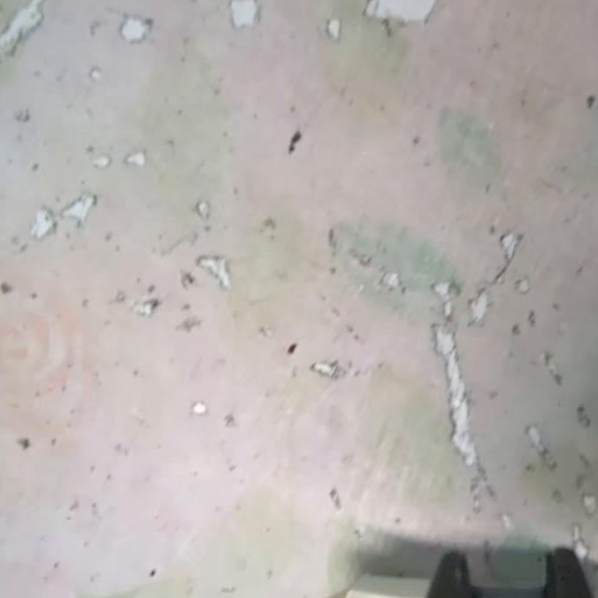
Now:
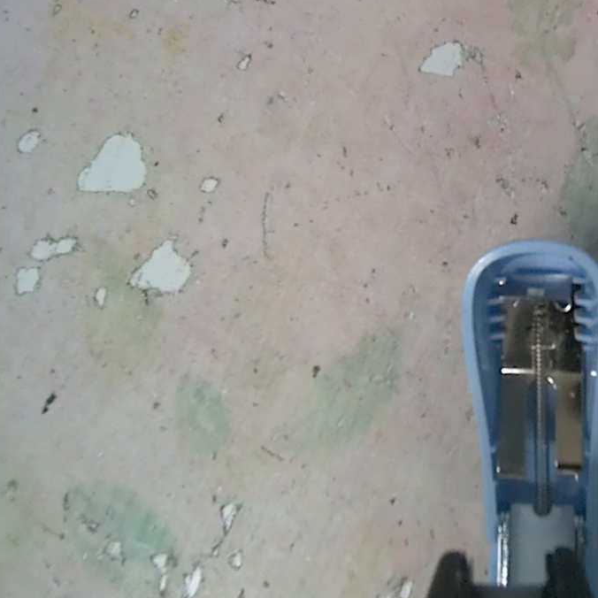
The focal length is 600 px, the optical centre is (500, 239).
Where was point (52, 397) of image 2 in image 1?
[297, 136]
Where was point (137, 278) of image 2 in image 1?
[374, 7]
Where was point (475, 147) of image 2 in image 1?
out of view
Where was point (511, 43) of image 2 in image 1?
out of view
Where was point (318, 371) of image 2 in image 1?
[593, 101]
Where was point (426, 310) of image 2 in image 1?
out of view
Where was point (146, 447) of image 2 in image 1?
[411, 182]
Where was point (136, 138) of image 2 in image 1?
out of view
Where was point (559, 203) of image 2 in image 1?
out of view
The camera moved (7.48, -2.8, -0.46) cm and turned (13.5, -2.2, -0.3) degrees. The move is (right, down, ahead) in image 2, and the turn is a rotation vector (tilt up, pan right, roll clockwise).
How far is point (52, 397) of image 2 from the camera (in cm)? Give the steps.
Same point in image 1: (297, 136)
Lens distortion: small, but non-square pixels can throw off triangulation
Depth ≈ 16.1 cm
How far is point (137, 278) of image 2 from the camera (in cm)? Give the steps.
Same point in image 1: (374, 7)
Lens distortion: small, but non-square pixels can throw off triangulation
Depth ≈ 16.5 cm
